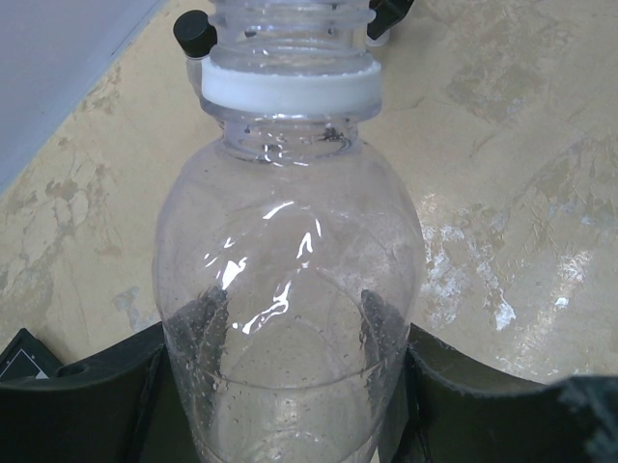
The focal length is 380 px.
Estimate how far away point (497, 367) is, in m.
0.305
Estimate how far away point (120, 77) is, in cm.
49.3
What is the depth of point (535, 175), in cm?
34.5
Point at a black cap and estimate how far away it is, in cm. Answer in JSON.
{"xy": [194, 33], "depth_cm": 27.2}
